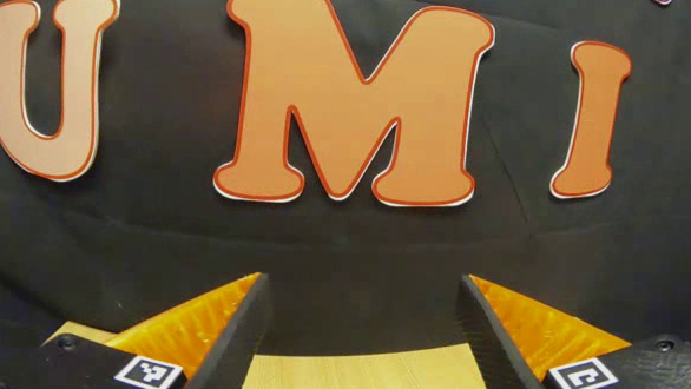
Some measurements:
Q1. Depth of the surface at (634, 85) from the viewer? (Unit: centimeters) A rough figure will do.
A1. 55 cm.

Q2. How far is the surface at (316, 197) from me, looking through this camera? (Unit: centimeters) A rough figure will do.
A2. 54 cm.

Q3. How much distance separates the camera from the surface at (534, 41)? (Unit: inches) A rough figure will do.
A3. 19 in.

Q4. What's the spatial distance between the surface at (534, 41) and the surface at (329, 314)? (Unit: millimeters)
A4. 607 mm.

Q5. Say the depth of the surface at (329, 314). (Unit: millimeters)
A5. 621 mm.

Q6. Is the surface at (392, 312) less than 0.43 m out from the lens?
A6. Nope.

